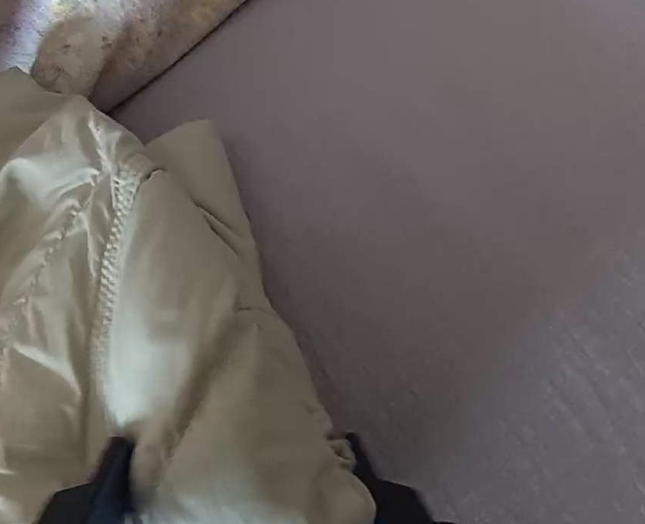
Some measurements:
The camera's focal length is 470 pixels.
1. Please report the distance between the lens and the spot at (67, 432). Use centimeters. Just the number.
11.0
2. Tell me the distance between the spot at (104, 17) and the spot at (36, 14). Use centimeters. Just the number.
3.8
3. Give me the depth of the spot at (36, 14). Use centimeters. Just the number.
18.6
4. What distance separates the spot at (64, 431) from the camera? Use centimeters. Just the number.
11.0
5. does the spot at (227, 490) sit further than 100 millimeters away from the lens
No.
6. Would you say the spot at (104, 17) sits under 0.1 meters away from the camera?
No.
